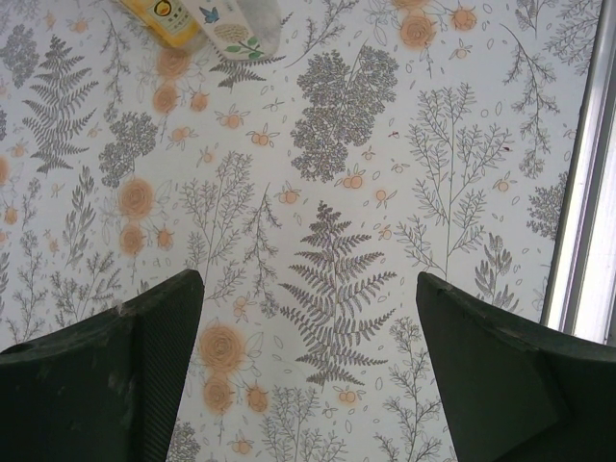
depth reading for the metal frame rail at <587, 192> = 28.6 cm
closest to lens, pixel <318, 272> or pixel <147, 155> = pixel <318, 272>
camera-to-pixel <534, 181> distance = 29.6 cm
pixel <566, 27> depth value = 29.8 cm
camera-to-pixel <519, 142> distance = 30.0 cm
